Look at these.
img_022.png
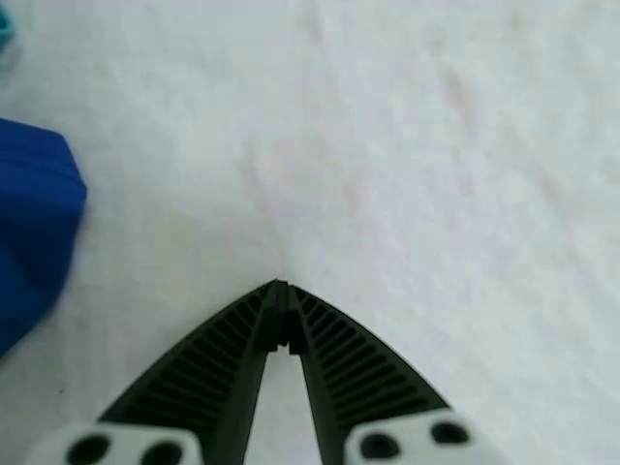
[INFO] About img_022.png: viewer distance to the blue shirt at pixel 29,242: 115 millimetres.
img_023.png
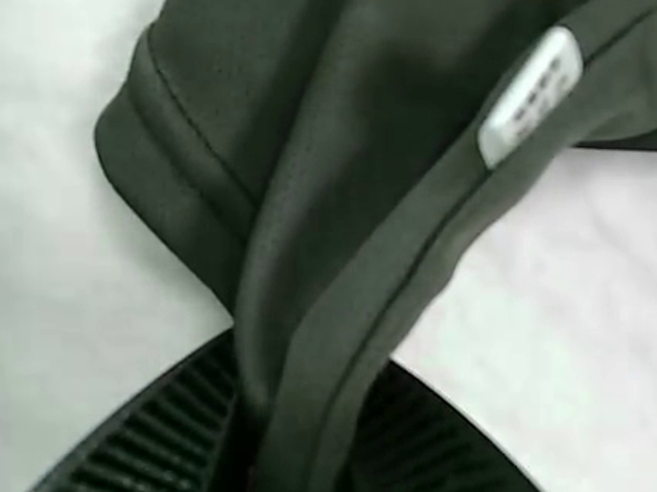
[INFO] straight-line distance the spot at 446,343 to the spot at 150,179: 65 millimetres.
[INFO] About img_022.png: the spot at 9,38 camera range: 116 millimetres.
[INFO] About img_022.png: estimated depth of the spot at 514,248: 121 millimetres.
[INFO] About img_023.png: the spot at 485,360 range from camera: 135 millimetres.
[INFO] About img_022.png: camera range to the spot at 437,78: 116 millimetres.
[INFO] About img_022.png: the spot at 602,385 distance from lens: 126 millimetres.
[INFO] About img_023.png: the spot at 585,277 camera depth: 130 millimetres.
